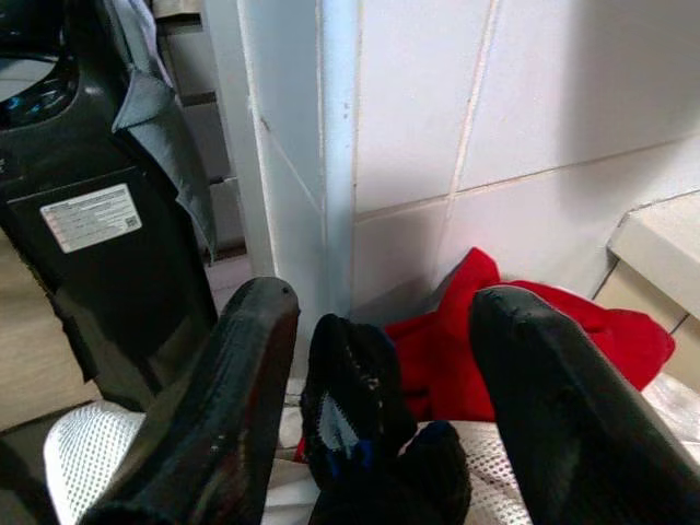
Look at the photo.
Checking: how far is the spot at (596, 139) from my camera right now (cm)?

25.2 cm

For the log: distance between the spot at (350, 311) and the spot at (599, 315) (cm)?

13.7 cm

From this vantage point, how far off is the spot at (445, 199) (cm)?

23.7 cm

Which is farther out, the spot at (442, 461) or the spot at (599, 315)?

the spot at (599, 315)

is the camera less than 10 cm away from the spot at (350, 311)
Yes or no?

no

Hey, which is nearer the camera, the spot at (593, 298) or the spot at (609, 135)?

the spot at (609, 135)

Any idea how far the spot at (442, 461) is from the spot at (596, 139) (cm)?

21.1 cm

